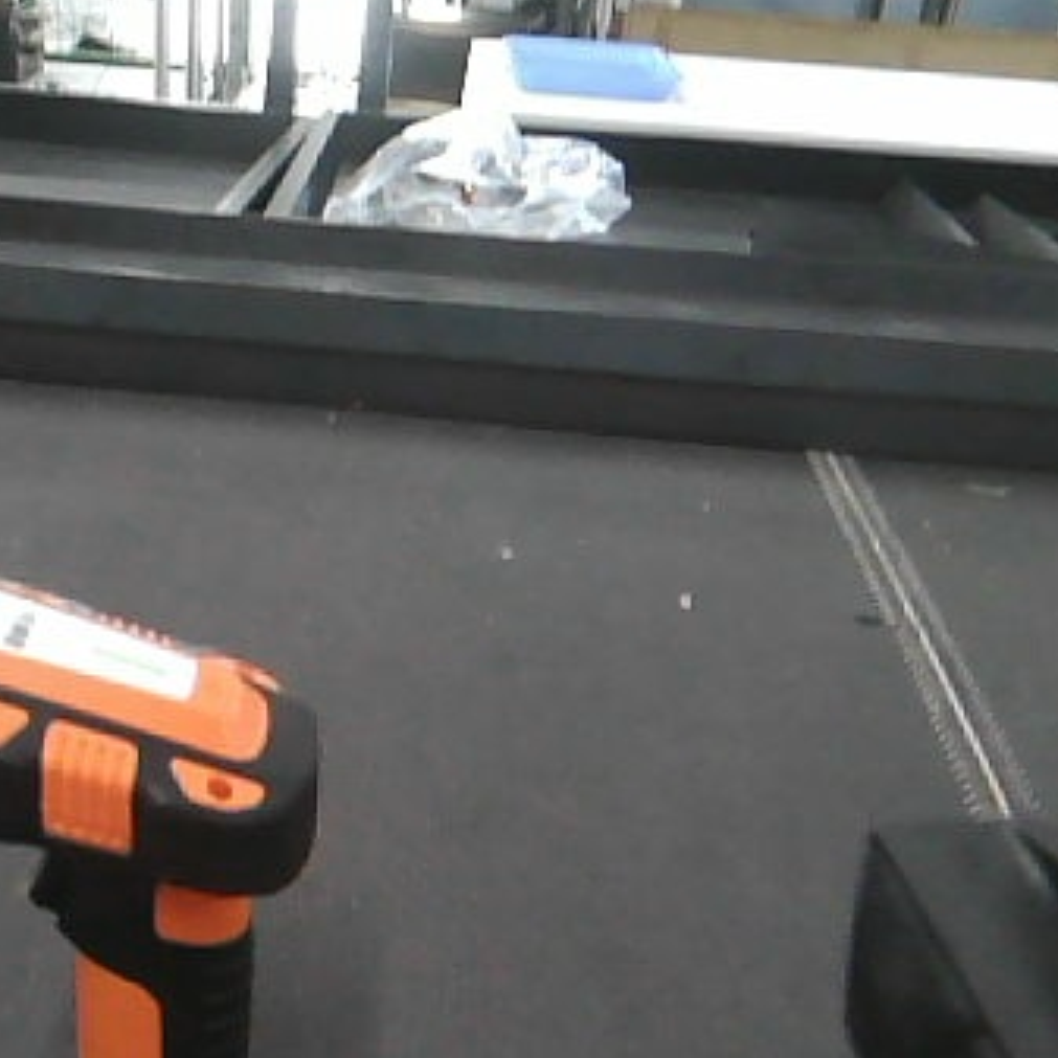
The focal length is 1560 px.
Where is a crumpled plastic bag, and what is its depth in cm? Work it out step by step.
Position in the image: (485, 167)
Edge pixels: (366, 163), (626, 184)
Apparent size = sqrt((626 - 366)^2 + (184 - 163)^2) = 261 px
Real size: about 28.6 cm
Depth = focal length * real size / apparent size = 1560 * 28.6 / 261 = 170.9 cm
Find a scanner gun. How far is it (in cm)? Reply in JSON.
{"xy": [114, 893], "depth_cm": 36.7}
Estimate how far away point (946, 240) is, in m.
1.707
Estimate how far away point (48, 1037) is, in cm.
48.8
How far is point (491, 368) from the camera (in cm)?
95.4
